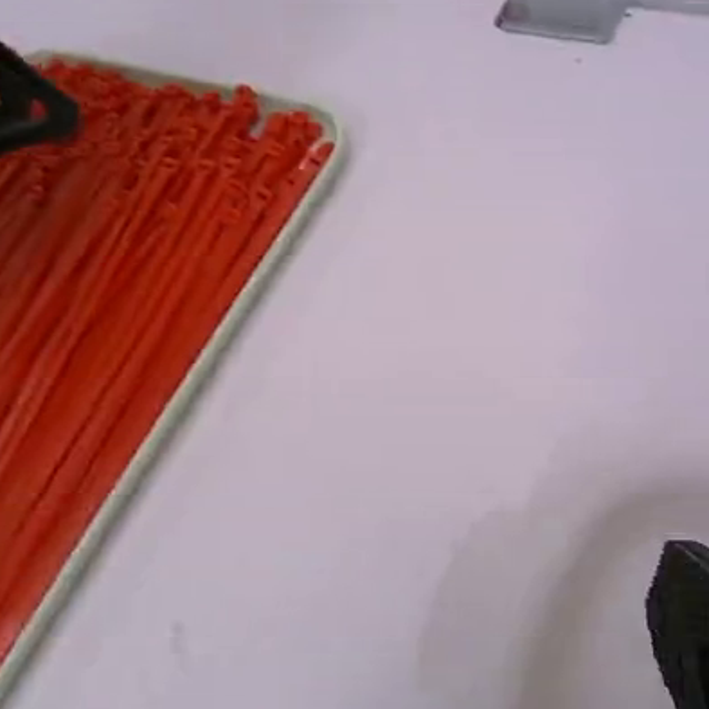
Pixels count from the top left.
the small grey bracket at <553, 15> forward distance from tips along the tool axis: 14.2 in
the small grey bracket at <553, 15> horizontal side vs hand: right
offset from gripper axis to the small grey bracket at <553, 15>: right by 5.2 in, then up by 2.3 in
